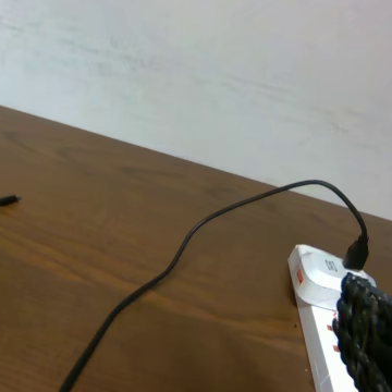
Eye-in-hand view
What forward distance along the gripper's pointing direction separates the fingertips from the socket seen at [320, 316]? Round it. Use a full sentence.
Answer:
Looking down the gripper's axis, the fingertips are behind the socket seen at [320, 316] by 17 cm.
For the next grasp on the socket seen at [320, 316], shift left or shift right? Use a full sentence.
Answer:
From the hand's current position, the socket seen at [320, 316] is to the right.
